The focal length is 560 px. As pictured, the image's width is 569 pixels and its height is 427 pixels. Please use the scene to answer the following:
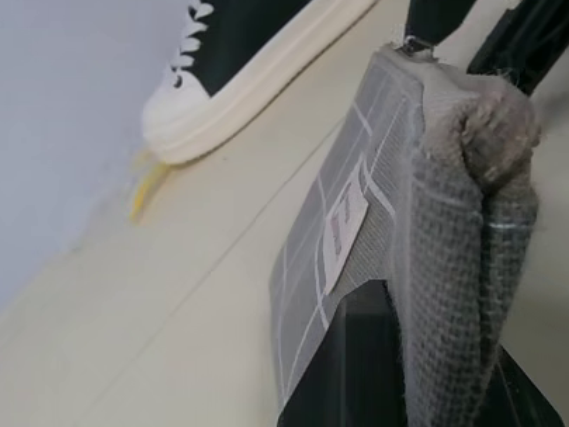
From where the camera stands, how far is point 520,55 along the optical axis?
201 millimetres

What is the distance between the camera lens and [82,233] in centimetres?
63.5

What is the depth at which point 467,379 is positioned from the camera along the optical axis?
0.184 feet

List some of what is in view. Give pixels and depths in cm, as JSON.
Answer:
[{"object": "fabric", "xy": [451, 233], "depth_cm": 5.7}]

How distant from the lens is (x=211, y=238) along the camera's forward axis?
0.39 m

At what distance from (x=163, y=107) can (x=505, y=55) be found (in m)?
0.37

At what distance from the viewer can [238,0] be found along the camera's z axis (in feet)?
1.57

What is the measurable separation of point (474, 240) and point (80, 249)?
1.931 feet

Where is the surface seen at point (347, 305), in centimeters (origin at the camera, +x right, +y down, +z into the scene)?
(0.9, 1.3, 7.9)

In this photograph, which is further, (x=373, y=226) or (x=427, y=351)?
(x=373, y=226)

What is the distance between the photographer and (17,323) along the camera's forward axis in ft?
1.88

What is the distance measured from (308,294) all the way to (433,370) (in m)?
0.10

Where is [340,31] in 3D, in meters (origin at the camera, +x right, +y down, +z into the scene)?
(0.049, -0.159, 0.491)

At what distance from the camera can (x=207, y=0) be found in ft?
1.61

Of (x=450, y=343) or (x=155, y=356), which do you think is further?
(x=155, y=356)

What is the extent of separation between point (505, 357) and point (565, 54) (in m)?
0.22

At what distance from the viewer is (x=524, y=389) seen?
64 millimetres

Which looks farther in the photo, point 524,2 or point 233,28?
point 233,28
